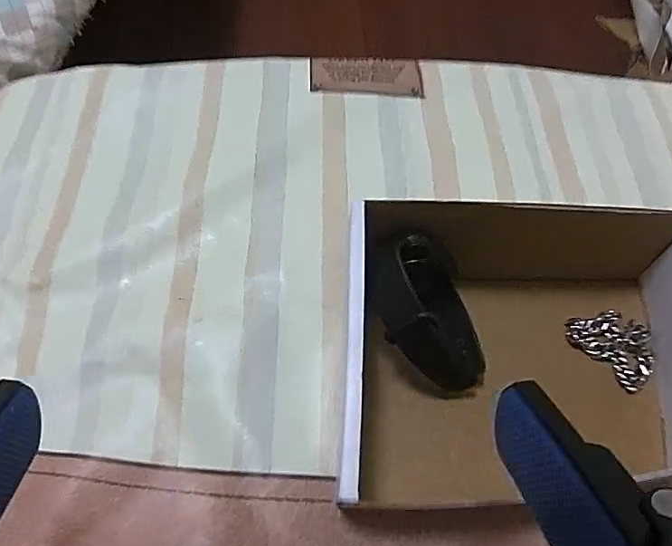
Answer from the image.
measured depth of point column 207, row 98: 333 millimetres.
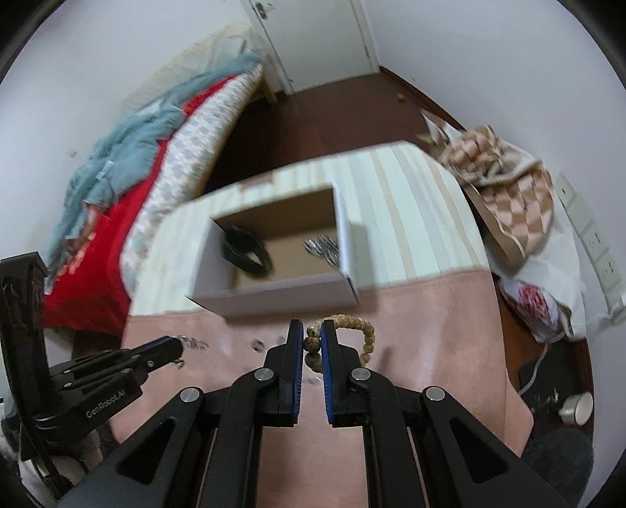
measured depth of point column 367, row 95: 1423 millimetres.
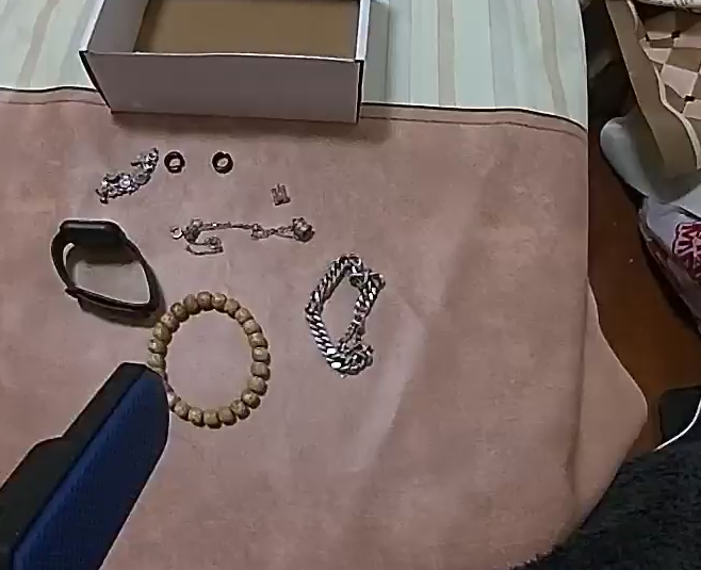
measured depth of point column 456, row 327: 387 millimetres.
